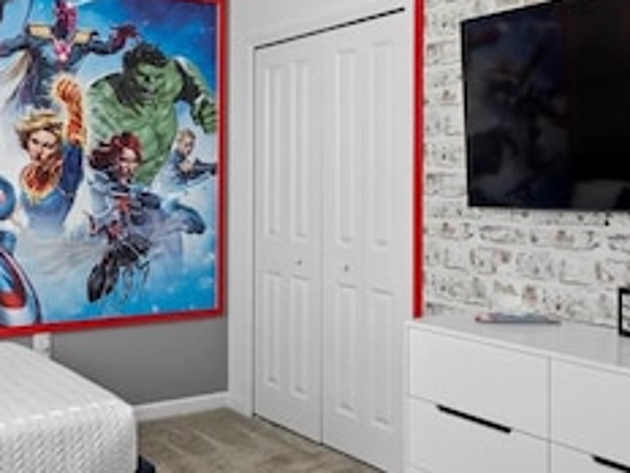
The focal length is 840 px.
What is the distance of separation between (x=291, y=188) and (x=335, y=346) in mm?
819

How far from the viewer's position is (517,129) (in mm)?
3023

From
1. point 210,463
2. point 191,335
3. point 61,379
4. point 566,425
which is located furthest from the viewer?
point 191,335

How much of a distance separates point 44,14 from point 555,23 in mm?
2355

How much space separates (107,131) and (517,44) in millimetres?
2084

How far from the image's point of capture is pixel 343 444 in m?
3.99

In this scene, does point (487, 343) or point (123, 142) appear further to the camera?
point (123, 142)

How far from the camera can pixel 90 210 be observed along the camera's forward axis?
4108mm

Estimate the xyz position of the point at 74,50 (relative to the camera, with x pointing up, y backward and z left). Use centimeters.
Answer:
(92, -399, 119)

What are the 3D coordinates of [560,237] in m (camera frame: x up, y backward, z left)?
(0.00, -3.01, -0.82)

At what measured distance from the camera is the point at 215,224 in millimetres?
4584

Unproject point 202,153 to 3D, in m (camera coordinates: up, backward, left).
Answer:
(0.45, -4.49, 0.62)

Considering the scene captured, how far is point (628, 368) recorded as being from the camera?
2.27m

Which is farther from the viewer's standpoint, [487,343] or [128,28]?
[128,28]

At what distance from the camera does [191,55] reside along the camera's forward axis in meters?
4.41

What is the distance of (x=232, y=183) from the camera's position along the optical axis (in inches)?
181

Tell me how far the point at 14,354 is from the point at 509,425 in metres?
2.00

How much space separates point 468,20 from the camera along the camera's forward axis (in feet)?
10.3

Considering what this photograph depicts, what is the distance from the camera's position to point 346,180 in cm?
391

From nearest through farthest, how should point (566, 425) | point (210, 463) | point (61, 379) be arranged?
1. point (566, 425)
2. point (61, 379)
3. point (210, 463)

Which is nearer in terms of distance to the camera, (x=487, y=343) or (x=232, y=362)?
(x=487, y=343)

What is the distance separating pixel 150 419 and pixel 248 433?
1.81ft

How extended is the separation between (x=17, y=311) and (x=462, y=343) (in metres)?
2.25
